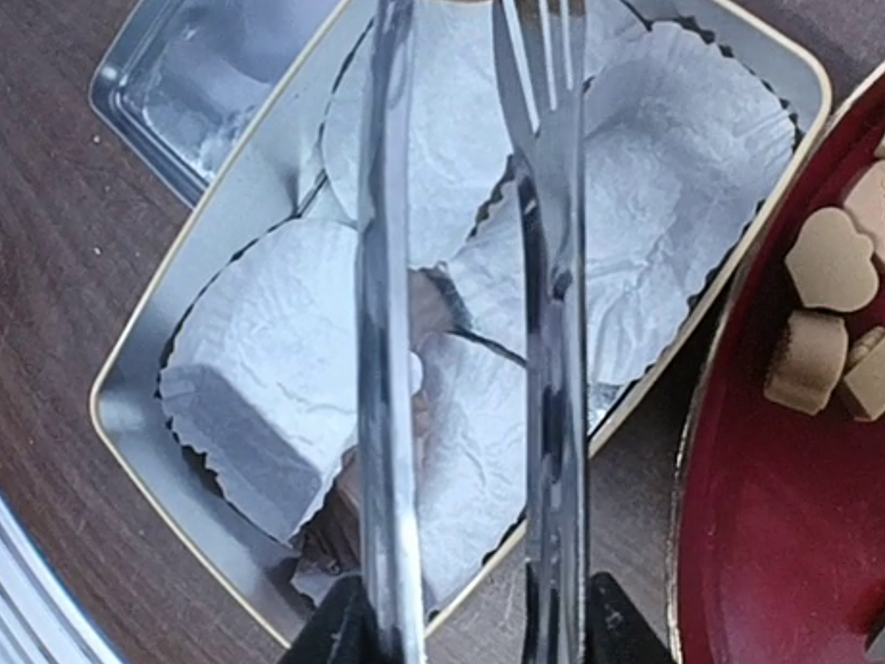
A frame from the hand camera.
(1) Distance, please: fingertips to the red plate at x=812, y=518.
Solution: 0.115 meters
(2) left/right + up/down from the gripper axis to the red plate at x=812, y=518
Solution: 0.095 meters right, then 0.043 meters down
